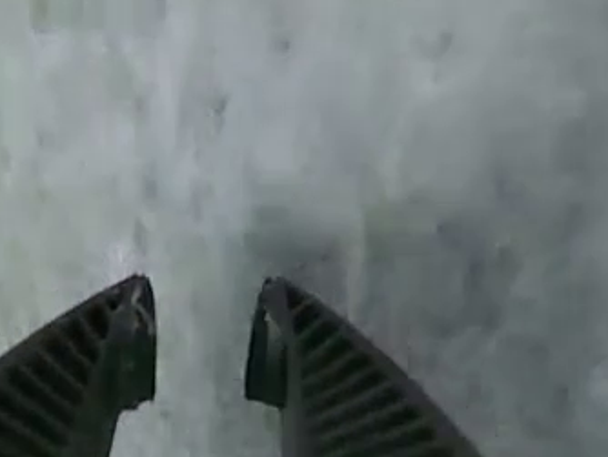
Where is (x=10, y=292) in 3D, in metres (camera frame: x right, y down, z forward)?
(-0.058, 0.013, 0.159)

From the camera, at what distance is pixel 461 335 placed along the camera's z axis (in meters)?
0.17

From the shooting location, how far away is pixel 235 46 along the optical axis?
165 millimetres

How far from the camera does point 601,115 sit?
0.17m

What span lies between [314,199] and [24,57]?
6.6 cm

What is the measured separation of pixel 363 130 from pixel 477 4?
0.04 m

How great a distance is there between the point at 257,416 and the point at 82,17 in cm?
8.7

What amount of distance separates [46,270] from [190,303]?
2.9cm

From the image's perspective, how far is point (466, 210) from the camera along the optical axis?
0.548ft

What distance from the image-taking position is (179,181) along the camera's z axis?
6.41 inches

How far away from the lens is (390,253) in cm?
16.5

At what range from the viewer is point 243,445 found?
162 millimetres

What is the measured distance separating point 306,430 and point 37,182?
0.284ft

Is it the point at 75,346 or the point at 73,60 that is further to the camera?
the point at 73,60

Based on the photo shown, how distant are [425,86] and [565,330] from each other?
0.175ft

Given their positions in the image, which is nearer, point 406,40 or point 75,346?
point 75,346

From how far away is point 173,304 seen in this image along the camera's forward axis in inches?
6.36

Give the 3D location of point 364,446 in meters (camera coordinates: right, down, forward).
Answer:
(0.007, 0.025, 0.098)

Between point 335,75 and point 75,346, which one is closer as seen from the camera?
point 75,346

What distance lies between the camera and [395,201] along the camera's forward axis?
0.17m

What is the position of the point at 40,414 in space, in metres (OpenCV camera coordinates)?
(-0.031, 0.022, 0.097)
